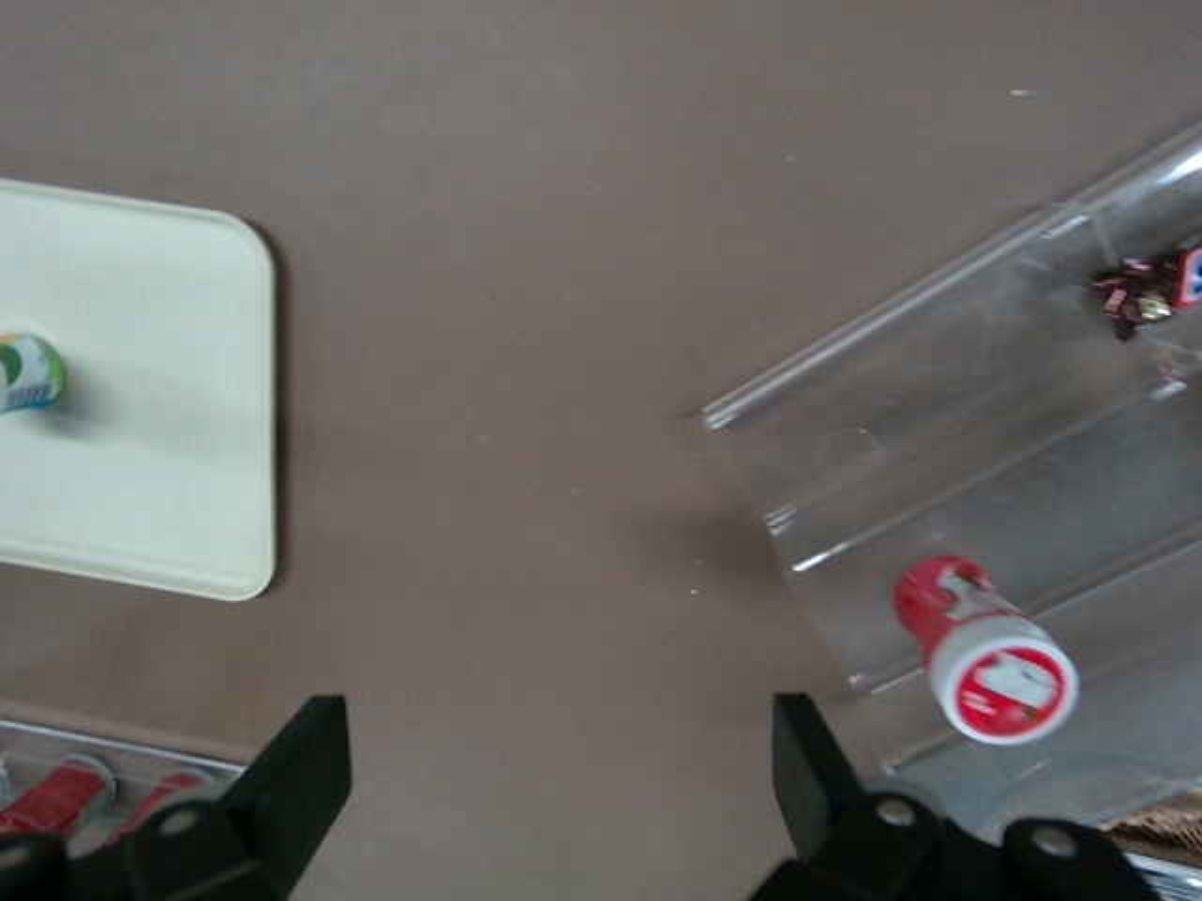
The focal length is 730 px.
Would you mind estimating how wide the red-labelled gum bottle is, in centimeters? A rough figure will do. Just the number.
Answer: 5
How do the red-labelled gum bottle and the tray compare, which is closer to the camera?
Answer: red-labelled gum bottle
How far is the tray at pixel (169, 470) from the red-labelled gum bottle at pixel (981, 648), in centimeters? A rough figure will do. Just the number.
Answer: 50
